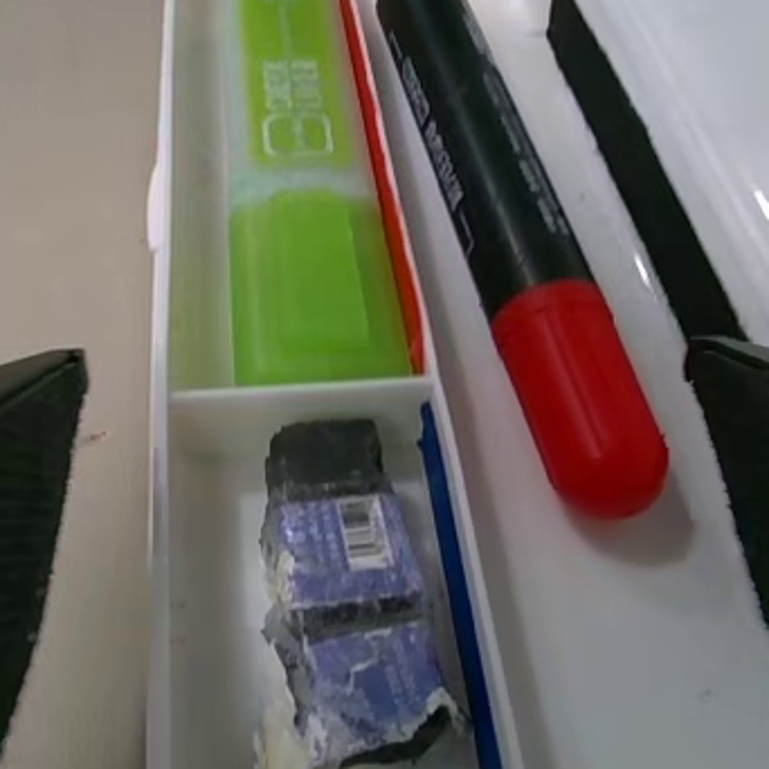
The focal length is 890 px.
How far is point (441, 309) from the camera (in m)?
0.150
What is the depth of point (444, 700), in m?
0.095
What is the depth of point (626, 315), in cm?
15.1
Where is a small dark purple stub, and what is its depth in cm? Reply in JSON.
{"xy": [342, 662], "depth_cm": 9.7}
